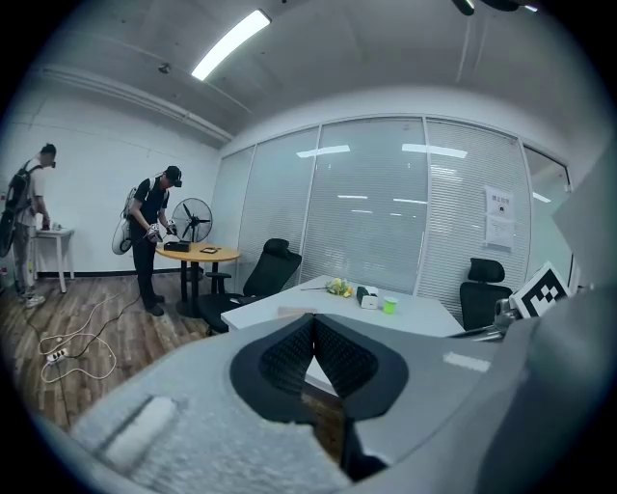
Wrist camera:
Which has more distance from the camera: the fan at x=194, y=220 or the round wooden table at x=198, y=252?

the fan

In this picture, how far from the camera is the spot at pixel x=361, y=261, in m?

1.198 m

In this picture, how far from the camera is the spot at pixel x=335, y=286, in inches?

34.1 in

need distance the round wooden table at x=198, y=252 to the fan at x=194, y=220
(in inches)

46.1 in

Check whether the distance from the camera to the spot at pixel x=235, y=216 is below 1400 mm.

no

